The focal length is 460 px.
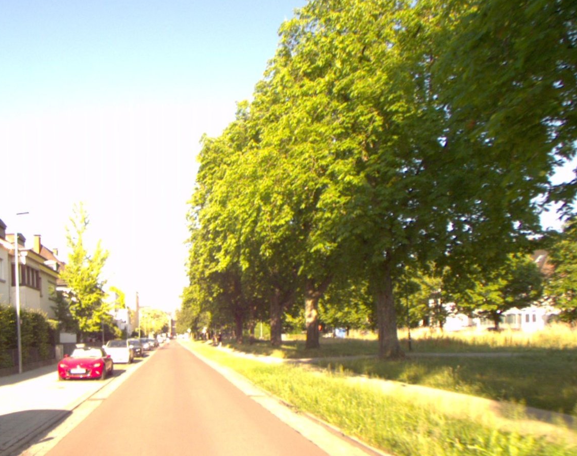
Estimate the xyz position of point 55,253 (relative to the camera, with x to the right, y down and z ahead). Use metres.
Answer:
(-28.90, 2.30, 53.81)

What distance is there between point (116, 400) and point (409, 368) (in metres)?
8.62

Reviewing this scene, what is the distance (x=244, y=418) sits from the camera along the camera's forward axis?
8924 mm

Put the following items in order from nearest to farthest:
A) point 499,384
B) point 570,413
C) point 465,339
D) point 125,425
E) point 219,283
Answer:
1. point 125,425
2. point 570,413
3. point 499,384
4. point 465,339
5. point 219,283

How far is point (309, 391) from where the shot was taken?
11676 millimetres

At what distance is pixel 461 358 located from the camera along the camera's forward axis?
61.5 feet

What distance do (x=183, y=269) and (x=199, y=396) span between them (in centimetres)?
2755

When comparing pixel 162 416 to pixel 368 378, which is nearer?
pixel 162 416

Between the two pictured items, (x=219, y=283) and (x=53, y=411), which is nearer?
(x=53, y=411)

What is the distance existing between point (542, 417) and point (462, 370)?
6.19 metres

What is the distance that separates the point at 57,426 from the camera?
7.78 metres

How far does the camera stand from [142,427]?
7.74m

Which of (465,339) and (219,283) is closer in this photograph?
(465,339)

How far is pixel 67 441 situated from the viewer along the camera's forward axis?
6549 mm

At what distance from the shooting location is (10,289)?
976 inches

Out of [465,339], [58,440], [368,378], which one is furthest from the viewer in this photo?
[465,339]

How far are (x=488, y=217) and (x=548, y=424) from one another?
300 inches

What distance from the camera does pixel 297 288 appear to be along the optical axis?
3293 centimetres

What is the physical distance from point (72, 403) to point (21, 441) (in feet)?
14.6

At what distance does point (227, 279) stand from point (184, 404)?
111 feet

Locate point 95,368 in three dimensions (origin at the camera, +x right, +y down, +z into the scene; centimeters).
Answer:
(-690, 484, 1517)

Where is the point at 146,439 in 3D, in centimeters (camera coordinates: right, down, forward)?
(-226, 335, 678)

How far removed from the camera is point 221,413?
9.40m
